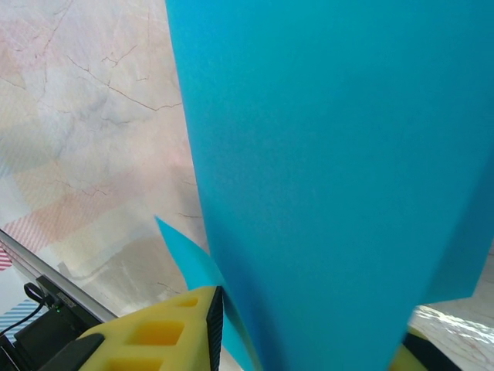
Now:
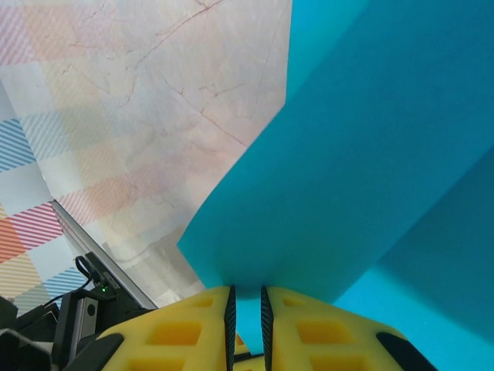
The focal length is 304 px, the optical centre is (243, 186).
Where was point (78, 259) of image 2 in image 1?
[27, 286]
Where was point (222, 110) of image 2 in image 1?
[124, 77]
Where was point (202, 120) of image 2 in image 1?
[111, 93]
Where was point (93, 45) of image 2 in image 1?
[0, 40]
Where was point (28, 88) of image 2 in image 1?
out of view
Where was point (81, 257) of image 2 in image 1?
[30, 284]
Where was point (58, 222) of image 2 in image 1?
[4, 252]
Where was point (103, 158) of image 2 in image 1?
[33, 163]
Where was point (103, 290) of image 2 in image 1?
[58, 311]
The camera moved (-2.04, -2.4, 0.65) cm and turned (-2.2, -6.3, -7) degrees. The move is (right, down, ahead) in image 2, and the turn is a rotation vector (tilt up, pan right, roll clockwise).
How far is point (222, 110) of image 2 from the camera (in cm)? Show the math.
In image 1: (124, 77)
Lens distortion: small
With the camera's turn undone = (124, 77) rotated by (2.2, 6.3, 7) degrees = (174, 56)
Disparity in y = 56 - 110 = -54 px
Pixels from centre = 56 - 186 = -130 px
Depth = (focal length × move down - pixels from centre × move ahead) / disparity = (304 × (-2.4) - (-130) × 0.65) / (-54) = (-729.6 - (-84.5)) / (-54) = -645.1 / (-54) = 11.9 cm
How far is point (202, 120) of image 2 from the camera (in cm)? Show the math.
In image 1: (111, 93)
Lens distortion: small
With the camera's turn undone = (111, 93) rotated by (2.2, 6.3, 7) degrees = (160, 71)
Disparity in y = 71 - 120 = -49 px
Pixels from centre = 71 - 186 = -115 px
Depth = (focal length × move down - pixels from centre × move ahead) / disparity = (304 × (-2.4) - (-115) × 0.65) / (-49) = (-729.6 - (-74.75)) / (-49) = -654.85 / (-49) = 13.4 cm
